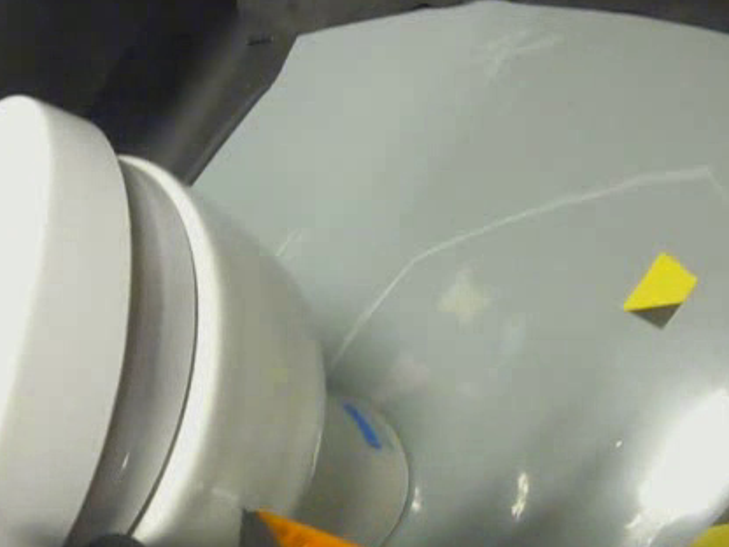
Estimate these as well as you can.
Pixel (x=409, y=27) and the glossy grey floor at (x=547, y=216): distance?
A: 0.11m
B: 0.19m
C: 0.35m
C: 0.35m
In this picture, how far from the camera is the glossy grey floor at (x=547, y=216)?
A: 0.48m
B: 0.23m
A: 0.48m
What distance separates pixel (x=409, y=27) from the camera?
A: 1.44m
B: 0.66m
C: 0.31m
B: 0.66m
Which would the camera see as farther away: pixel (x=141, y=92) or pixel (x=463, y=467)?
A: pixel (x=463, y=467)
B: pixel (x=141, y=92)
B: pixel (x=141, y=92)
What's farther from the viewpoint: pixel (x=354, y=328) or pixel (x=237, y=121)?
A: pixel (x=354, y=328)
B: pixel (x=237, y=121)
B: pixel (x=237, y=121)
